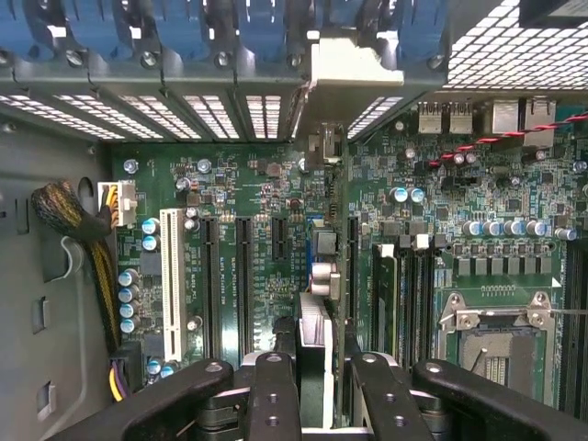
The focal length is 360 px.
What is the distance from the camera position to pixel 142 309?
21.2cm

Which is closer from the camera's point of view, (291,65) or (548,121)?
(291,65)

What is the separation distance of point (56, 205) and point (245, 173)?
0.325 ft

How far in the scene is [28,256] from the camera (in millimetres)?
146

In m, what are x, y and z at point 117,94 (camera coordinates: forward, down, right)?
(0.112, -0.041, -0.055)

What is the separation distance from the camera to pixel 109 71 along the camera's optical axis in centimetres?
9.9

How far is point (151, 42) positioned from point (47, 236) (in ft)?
0.349

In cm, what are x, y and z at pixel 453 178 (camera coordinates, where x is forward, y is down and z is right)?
(20.9, -2.7, 9.3)

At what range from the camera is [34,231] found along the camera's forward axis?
0.149m

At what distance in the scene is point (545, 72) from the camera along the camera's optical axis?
156 mm

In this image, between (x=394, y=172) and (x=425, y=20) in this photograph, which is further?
(x=394, y=172)

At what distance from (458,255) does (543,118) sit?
8.7 cm

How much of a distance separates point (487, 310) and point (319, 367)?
14.8 centimetres

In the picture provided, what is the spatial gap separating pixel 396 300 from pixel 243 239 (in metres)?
0.093

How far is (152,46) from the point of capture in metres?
0.098

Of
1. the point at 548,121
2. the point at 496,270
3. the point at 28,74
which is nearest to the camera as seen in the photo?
the point at 28,74

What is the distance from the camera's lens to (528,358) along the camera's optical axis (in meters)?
0.226

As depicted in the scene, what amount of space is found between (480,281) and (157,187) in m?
0.203

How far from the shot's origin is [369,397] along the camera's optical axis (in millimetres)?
89

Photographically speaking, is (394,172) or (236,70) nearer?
(236,70)

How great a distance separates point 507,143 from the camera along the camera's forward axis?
199mm

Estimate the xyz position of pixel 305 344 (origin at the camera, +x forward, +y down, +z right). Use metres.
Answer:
(0.121, 0.040, 0.004)

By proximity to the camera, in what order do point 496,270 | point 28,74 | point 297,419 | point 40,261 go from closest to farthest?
1. point 297,419
2. point 28,74
3. point 40,261
4. point 496,270
